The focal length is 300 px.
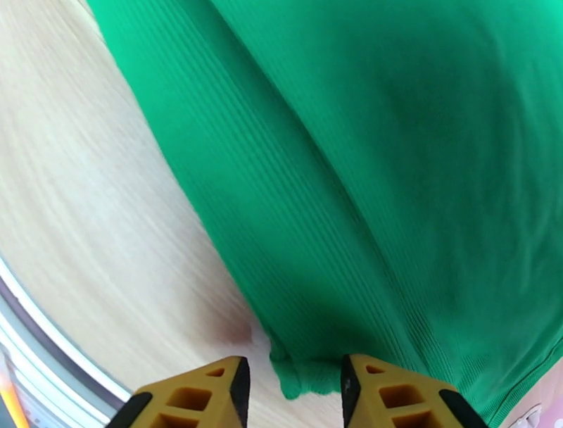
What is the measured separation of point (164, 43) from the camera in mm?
64

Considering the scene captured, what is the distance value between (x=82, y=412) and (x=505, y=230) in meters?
0.242

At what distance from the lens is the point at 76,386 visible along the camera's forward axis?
103 millimetres

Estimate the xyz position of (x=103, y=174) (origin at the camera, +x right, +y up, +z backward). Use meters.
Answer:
(-0.057, 0.014, -0.076)

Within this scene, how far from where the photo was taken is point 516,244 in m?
0.100

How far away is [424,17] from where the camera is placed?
0.229 feet

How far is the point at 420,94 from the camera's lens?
3.12 inches

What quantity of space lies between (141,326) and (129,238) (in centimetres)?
3.5

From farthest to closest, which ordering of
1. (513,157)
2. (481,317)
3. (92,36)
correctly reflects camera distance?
(481,317)
(513,157)
(92,36)

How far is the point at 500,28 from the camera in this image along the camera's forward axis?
70 mm

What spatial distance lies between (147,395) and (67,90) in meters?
0.093

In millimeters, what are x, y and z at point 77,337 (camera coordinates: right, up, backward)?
(-92, -50, -93)

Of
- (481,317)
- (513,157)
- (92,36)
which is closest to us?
(92,36)

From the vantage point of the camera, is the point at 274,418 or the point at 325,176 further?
the point at 274,418

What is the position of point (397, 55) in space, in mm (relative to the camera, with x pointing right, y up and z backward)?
(32, 50, -75)

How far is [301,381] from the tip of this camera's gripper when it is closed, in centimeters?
2.2

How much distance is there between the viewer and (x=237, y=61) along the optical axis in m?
0.069

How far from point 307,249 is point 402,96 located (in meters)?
0.054

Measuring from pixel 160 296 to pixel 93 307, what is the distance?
3.2cm

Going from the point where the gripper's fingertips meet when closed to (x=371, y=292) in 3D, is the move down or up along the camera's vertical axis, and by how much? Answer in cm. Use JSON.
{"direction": "up", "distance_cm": 2.5}

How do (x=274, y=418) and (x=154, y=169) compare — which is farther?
(x=274, y=418)

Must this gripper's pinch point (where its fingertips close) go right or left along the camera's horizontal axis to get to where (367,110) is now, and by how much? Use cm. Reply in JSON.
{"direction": "right", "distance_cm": 1.9}

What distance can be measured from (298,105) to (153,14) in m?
0.052

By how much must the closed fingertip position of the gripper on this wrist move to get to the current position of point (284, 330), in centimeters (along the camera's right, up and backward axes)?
(-0.4, 1.1, -0.8)

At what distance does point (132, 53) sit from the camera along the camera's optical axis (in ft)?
0.212

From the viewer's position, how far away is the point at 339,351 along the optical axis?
0.103 metres
